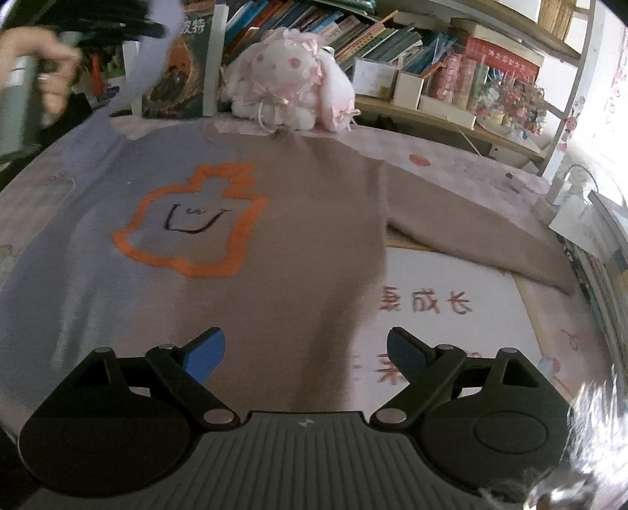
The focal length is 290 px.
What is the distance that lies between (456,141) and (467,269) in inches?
14.88

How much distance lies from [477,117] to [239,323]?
2.067 feet

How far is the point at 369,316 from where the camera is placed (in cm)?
22.4

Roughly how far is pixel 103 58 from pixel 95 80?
0.20 m

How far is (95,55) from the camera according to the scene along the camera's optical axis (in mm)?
412

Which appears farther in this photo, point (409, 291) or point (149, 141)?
point (149, 141)

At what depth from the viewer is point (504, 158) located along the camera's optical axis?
2.449 feet

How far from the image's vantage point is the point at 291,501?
0.113 ft

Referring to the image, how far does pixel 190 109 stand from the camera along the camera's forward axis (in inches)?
17.80

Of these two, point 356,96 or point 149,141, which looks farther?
point 356,96

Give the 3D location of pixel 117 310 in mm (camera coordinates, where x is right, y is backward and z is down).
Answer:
(-146, -193, 38)

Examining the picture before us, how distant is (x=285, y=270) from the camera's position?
0.790 ft

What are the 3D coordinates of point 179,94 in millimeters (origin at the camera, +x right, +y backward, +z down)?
(-227, -441, -306)

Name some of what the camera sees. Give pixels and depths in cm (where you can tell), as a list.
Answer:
- white printed sheet [443,314]: 23.2 cm
- patterned cloth [471,164]: 45.3 cm
- lavender sleeve [156,42]
- two-tone sweater [275,243]: 26.1 cm
- tan sleeve [483,243]: 30.2 cm
- leaning book [181,75]: 42.0 cm

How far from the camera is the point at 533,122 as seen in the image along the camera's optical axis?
0.45 metres

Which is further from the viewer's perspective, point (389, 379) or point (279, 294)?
point (279, 294)

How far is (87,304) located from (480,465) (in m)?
0.26

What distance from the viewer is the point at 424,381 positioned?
0.07 meters
